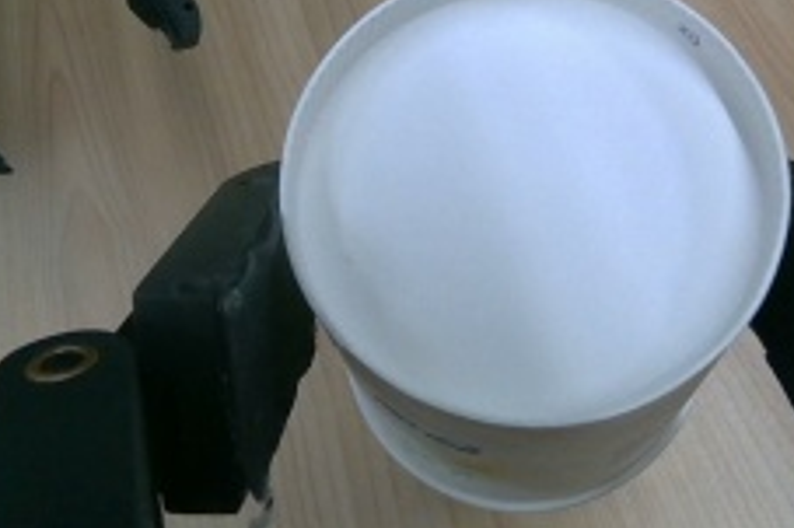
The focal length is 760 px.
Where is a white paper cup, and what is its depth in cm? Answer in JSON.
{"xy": [536, 159], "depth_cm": 8.1}
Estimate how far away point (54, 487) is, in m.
0.053
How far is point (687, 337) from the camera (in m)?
0.072
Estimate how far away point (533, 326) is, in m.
0.073
